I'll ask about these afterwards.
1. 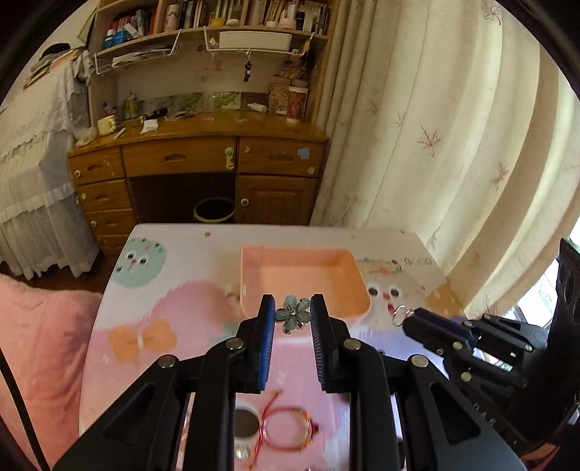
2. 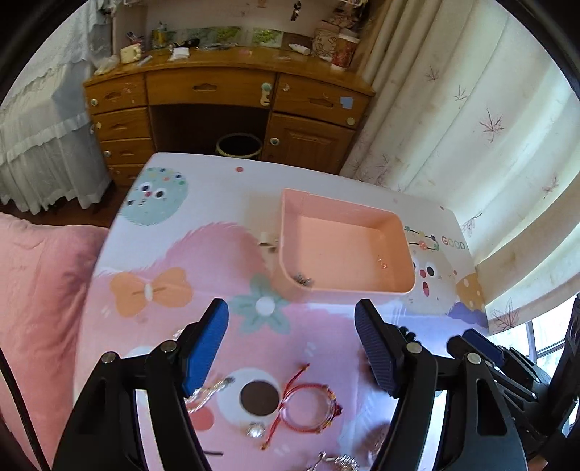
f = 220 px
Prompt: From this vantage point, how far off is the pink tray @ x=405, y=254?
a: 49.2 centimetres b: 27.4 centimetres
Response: b

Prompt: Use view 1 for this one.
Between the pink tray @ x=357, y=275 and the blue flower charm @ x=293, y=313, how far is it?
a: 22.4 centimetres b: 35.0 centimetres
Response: a

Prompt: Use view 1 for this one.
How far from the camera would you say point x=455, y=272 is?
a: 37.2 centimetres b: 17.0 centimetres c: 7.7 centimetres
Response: a

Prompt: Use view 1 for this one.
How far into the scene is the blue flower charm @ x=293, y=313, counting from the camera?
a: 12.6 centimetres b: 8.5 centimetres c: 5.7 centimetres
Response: a

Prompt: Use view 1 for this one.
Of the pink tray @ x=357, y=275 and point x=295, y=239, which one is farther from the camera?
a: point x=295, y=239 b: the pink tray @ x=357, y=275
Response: a

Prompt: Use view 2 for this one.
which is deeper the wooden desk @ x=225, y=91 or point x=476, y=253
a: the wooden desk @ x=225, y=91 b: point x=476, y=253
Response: a

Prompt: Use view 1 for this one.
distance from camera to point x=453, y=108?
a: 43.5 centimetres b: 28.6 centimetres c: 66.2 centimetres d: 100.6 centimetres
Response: b

